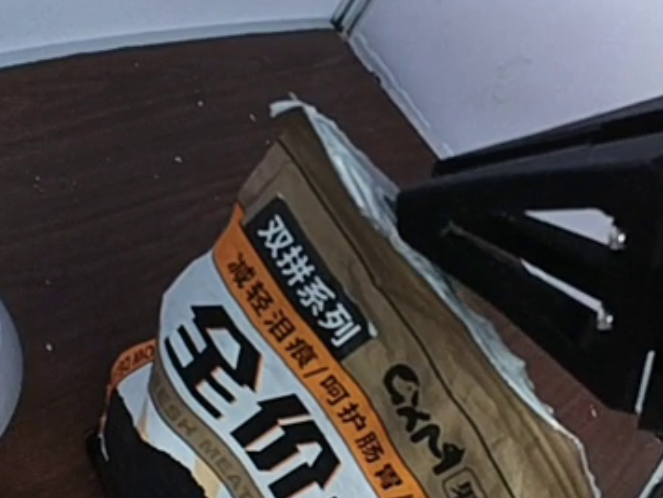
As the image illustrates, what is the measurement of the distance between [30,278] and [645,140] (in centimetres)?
44.9

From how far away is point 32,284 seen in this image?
45.0cm

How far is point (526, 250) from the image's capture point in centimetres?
16.8

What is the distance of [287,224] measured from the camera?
0.713 feet

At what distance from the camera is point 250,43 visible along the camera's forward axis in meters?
0.74

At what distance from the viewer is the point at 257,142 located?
64.5 cm

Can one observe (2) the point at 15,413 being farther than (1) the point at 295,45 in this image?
No

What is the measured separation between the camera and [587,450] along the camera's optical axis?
593 mm

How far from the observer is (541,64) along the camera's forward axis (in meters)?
0.70

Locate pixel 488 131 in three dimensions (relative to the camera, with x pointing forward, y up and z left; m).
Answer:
(0.776, 0.151, -0.200)

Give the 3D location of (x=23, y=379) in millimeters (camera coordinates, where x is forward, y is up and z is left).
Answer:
(407, -90, 222)

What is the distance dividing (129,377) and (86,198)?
274mm

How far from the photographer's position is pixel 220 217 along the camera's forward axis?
1.866 ft

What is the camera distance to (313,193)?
20.7 centimetres

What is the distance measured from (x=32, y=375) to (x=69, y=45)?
0.36 m

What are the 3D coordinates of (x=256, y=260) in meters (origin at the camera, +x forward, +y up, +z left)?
(0.228, -0.004, 0.027)

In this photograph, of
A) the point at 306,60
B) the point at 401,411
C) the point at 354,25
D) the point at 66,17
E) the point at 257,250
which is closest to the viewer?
the point at 401,411

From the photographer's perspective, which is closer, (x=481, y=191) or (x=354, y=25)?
(x=481, y=191)

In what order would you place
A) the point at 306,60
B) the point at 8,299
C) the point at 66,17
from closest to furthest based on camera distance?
the point at 8,299 → the point at 66,17 → the point at 306,60

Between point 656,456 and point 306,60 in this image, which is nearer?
point 656,456

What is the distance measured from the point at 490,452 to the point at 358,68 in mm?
698

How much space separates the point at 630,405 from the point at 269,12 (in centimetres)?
75.0

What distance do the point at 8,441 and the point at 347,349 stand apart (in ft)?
0.98
